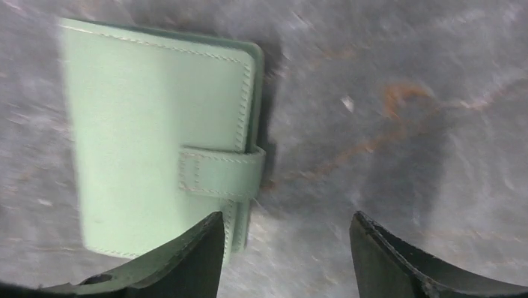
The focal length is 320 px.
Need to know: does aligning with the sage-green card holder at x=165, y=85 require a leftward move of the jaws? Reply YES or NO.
YES
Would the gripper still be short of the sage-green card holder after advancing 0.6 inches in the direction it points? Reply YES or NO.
YES
